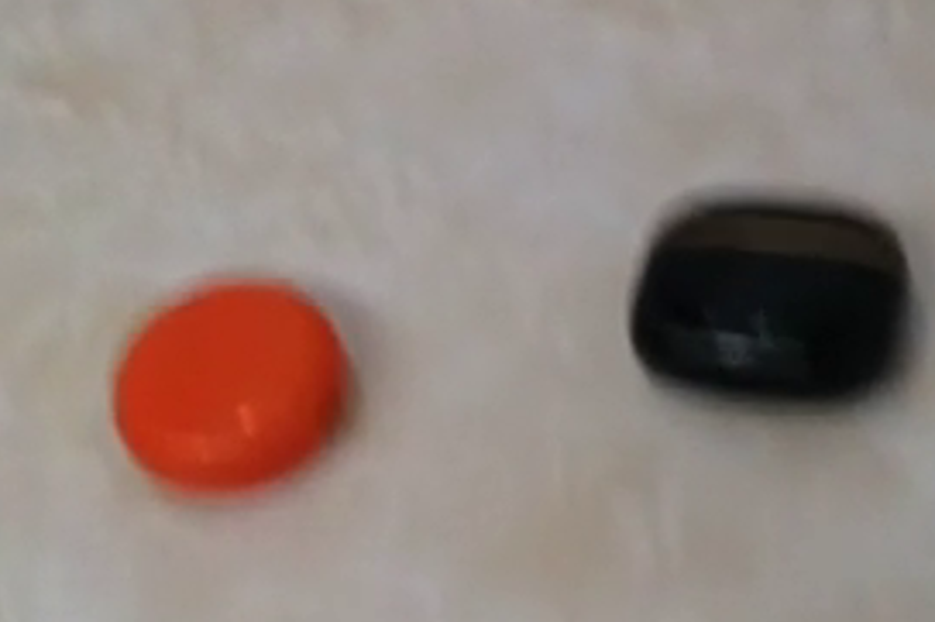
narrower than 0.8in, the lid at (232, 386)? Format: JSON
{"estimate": false}
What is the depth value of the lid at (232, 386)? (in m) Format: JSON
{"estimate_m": 0.346}
